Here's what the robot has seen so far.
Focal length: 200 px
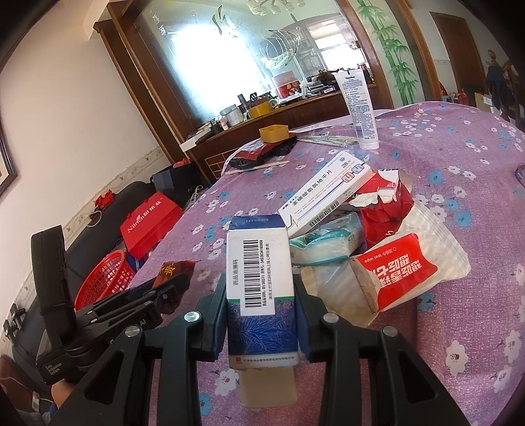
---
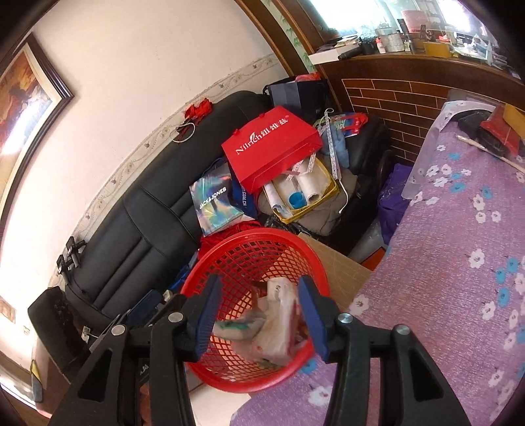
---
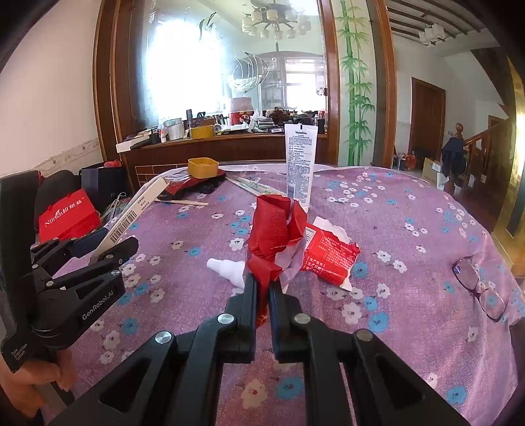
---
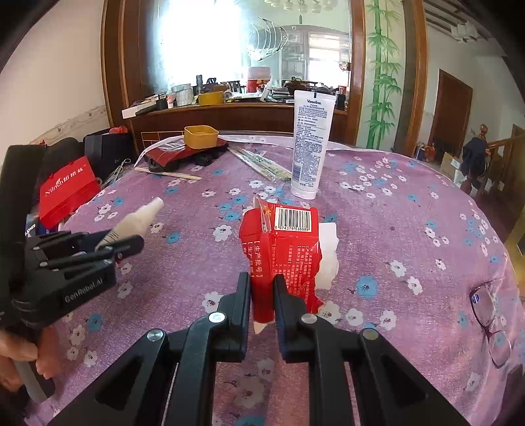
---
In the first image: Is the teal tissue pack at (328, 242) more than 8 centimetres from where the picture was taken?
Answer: yes
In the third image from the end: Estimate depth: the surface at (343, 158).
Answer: 71.6 centimetres
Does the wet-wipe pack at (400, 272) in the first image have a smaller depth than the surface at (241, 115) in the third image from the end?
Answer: yes
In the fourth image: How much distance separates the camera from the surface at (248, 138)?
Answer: 49.9 centimetres
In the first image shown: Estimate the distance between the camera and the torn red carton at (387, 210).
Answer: 15.7 centimetres
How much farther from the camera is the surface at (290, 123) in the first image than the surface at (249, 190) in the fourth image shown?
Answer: 48.3 centimetres
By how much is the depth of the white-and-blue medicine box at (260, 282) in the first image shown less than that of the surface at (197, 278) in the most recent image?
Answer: 9.6 centimetres
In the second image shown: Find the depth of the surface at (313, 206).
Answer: 64.8 centimetres
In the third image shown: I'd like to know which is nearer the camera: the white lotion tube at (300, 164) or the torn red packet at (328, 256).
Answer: the torn red packet
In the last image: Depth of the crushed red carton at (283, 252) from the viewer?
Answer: 12.4 centimetres
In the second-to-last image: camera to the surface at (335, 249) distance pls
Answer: 23.9 centimetres
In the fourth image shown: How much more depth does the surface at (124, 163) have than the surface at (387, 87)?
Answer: 43.4 centimetres
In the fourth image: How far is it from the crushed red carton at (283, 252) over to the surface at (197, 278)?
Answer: 11.1 centimetres
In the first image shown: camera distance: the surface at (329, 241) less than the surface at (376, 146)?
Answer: yes
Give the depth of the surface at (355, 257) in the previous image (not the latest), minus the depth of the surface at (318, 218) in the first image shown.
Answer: 4.7 centimetres
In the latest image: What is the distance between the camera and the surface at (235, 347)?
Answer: 6.7 centimetres
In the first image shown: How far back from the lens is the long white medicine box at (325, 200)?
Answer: 18.7 centimetres
